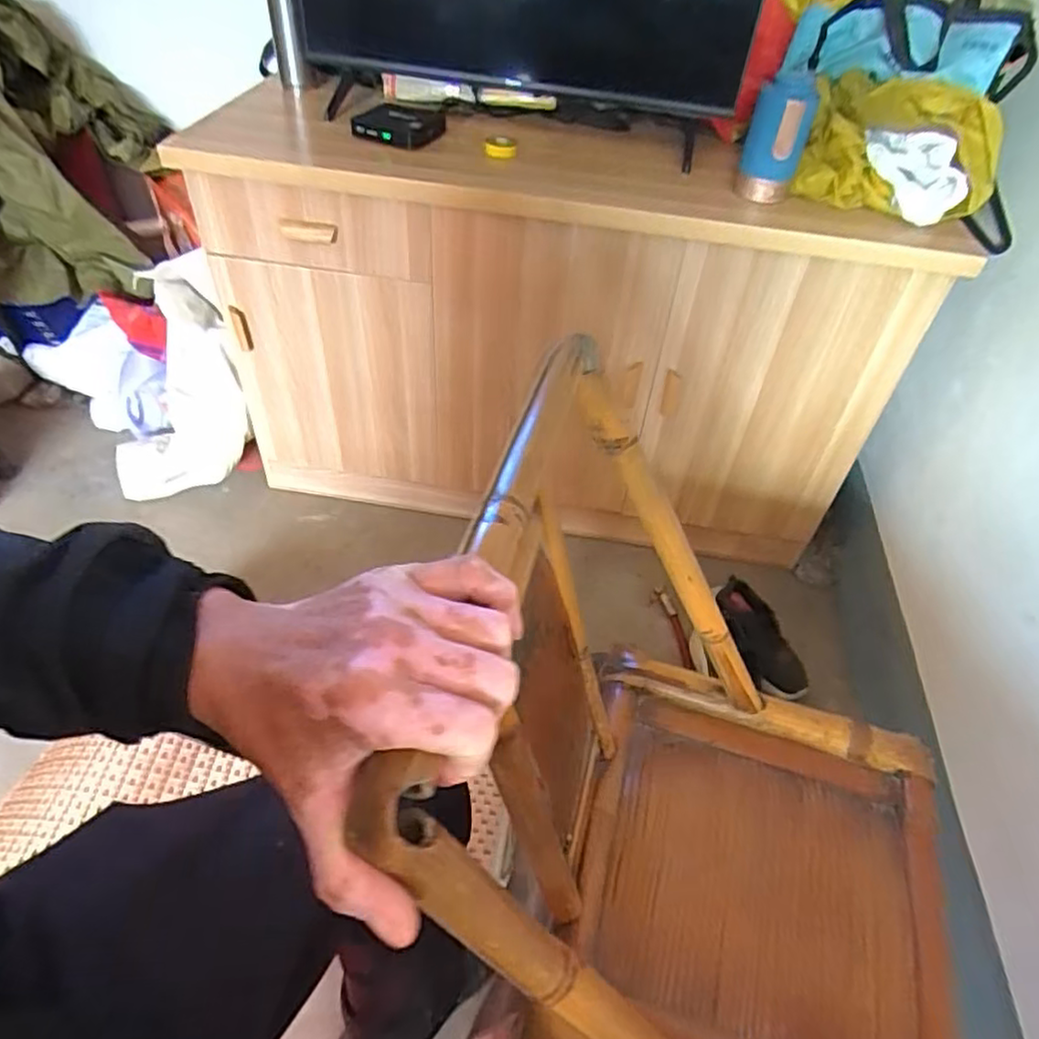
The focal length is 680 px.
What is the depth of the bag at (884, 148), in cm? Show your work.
Opposite edges: (811, 128), (996, 171)
Actual size ≈ 27.2 cm
Size in the image = √((996 - 811)² + (171 - 128)²) = 190 px
Distance from the camera = focal length · actual size / size in the image = 680 · 27.2 / 190 = 97.3 cm
